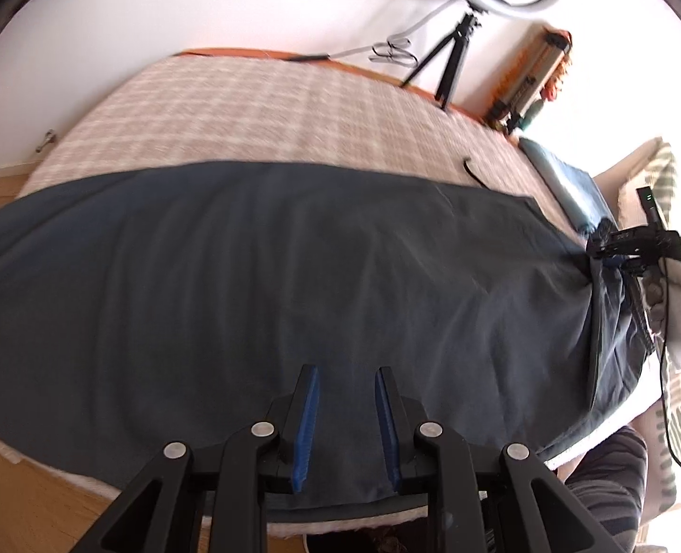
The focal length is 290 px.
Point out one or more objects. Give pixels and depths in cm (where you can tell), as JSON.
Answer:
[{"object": "checked bed cover", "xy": [261, 118], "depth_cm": 24.9}, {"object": "dark pants", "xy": [275, 288], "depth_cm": 15.4}, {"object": "ring light tripod", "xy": [450, 61]}]

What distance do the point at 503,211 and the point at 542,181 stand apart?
312 millimetres

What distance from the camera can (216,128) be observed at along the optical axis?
22.4 cm

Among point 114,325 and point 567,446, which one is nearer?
point 114,325

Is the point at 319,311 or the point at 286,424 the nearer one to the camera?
the point at 286,424

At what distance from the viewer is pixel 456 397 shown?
0.494 ft

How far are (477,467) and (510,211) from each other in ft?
0.90

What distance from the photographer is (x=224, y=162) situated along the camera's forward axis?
7.61 inches

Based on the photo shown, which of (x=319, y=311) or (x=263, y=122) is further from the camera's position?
(x=263, y=122)

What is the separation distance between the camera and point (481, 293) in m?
0.20

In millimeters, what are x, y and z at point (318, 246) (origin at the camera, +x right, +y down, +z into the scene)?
(-13, -18, 177)

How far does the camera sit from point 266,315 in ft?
0.47

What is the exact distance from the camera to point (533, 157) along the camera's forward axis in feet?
1.56

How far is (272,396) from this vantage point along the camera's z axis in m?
0.12

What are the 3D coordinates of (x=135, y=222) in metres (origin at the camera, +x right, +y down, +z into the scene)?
(-0.127, -0.036, 0.147)

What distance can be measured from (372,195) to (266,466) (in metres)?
0.19

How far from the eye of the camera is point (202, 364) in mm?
122

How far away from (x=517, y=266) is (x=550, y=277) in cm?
5.4
